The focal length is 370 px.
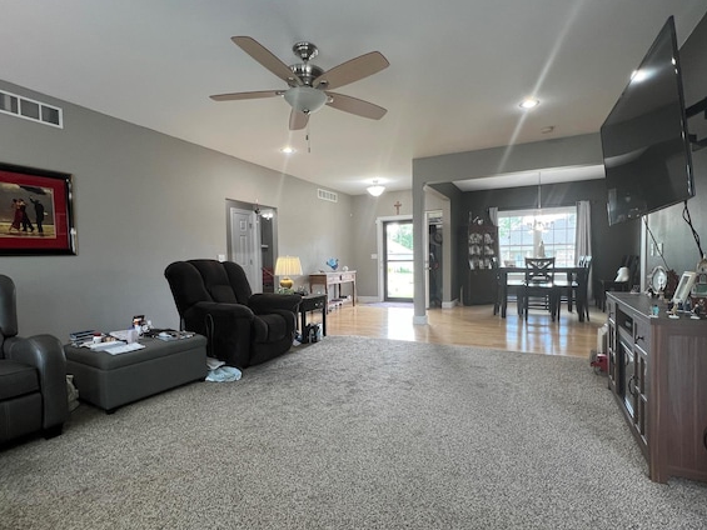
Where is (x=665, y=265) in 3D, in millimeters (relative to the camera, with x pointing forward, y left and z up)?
(2864, -2478, -8)

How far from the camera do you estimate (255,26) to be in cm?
244

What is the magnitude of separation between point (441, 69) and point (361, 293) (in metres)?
6.24

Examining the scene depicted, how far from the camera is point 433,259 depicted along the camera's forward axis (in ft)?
25.5

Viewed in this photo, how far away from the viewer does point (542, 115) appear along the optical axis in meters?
3.92

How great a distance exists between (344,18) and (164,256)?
3.33 metres

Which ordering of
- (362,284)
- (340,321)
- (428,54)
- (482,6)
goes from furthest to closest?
(362,284) > (340,321) > (428,54) > (482,6)

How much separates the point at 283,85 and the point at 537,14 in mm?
2061

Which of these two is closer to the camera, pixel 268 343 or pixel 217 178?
pixel 268 343

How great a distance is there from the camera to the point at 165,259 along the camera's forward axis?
440 centimetres

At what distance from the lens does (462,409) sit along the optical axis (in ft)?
8.17

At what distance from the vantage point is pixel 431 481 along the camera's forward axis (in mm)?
1674

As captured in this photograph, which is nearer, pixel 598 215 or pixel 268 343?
pixel 268 343

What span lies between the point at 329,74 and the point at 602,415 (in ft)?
9.26

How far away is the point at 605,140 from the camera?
9.18ft

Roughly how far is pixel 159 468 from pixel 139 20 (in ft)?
8.68

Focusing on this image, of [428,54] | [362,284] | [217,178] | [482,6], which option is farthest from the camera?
[362,284]

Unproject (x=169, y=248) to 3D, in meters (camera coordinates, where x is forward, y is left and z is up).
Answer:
(4.45, 2.21, 0.20)

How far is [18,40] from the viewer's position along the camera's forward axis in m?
2.55

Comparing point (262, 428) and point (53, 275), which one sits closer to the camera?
point (262, 428)

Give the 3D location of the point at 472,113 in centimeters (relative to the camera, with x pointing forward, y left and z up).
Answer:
(385, -124, 159)

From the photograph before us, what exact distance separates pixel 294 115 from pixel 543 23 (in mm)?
1836

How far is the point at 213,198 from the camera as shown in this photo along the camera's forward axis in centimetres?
507
